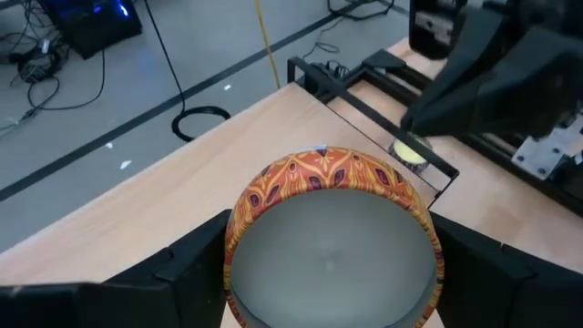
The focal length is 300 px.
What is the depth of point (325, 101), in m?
0.335
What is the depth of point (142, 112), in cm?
171.9
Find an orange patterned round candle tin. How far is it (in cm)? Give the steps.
Position in the image: (332, 241)
Endpoints: (225, 236), (437, 236)
Size in pixels = 437 - 225 = 212 px
Real size ~ 5.7 cm
Distance from the camera = focal length * real size / size in pixels = 300 * 5.7 / 212 = 8.1 cm
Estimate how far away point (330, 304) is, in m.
0.090
